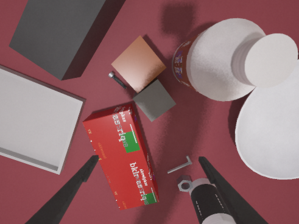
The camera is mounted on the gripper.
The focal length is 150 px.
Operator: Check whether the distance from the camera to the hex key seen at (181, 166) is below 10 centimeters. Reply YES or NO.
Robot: NO.
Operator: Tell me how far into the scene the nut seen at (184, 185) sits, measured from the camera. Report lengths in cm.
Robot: That's 29.1 centimeters.
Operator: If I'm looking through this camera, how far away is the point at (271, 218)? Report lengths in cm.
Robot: About 32.8 centimeters from the camera.
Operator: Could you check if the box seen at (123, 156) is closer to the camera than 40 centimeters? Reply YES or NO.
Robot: YES.
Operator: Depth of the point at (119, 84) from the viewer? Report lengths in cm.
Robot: 23.5 centimeters or so.
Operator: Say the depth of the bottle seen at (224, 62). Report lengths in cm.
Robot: Close to 10.7 centimeters.
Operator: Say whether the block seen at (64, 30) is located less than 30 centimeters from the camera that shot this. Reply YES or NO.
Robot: YES.
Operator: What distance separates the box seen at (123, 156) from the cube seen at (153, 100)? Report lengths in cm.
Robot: Somewhere around 10.1 centimeters.
